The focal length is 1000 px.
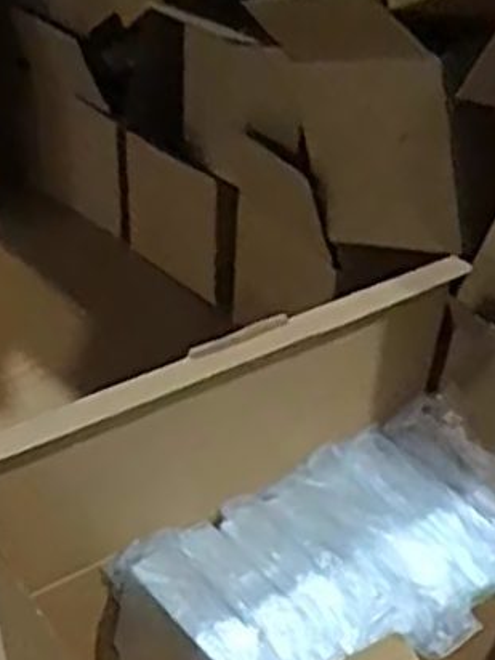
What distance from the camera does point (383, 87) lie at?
47.7 centimetres

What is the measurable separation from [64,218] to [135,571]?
1.306 feet

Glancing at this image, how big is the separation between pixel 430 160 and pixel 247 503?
0.600ft

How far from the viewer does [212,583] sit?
1.273 feet

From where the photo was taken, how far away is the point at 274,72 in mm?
519

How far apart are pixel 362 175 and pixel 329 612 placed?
0.232m

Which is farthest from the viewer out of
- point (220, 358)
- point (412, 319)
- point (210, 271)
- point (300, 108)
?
point (210, 271)

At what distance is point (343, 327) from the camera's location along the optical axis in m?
0.382

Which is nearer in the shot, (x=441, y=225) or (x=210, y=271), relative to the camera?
(x=441, y=225)

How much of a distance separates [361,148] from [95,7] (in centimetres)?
28.4

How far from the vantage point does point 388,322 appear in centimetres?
41.3

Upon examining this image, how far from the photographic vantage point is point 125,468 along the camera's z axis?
0.378 meters

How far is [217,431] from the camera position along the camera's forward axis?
395mm

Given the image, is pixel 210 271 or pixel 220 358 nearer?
pixel 220 358

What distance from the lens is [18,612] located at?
0.311m

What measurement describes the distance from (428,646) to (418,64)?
0.806 feet

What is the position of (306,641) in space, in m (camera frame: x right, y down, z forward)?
(0.023, 0.117, 0.369)

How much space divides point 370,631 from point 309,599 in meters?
0.027

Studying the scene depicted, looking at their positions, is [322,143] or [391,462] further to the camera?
[322,143]

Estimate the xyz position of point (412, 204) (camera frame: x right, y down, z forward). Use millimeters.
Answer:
(79, -60, 505)

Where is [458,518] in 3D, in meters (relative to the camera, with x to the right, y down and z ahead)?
(0.089, 0.080, 0.425)

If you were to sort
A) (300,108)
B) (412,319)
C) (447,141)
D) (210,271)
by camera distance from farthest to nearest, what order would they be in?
(210,271), (300,108), (447,141), (412,319)

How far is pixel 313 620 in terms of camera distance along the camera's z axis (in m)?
0.376
